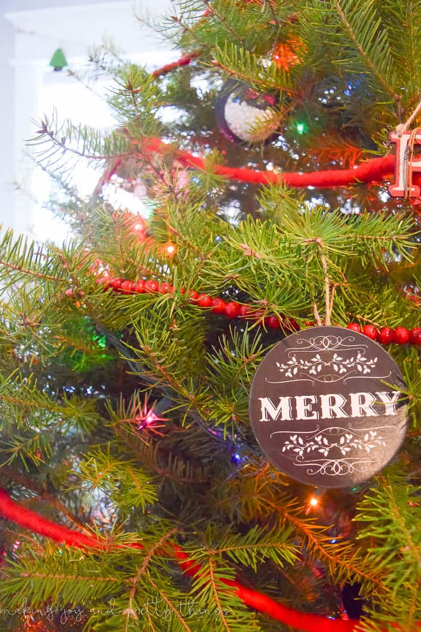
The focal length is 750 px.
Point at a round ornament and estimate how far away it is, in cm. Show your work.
Position in the image: (329, 406)
Endpoints: (287, 337), (370, 477)
Size in pixels = √((370 - 287)² + (477 - 337)²) = 163 px
True size ≈ 9.4 cm
Depth = focal length × true size / size in pixels = 750 × 9.4 / 163 = 43.3 cm
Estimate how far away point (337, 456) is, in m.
0.431
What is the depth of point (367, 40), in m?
0.486
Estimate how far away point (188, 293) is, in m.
0.456
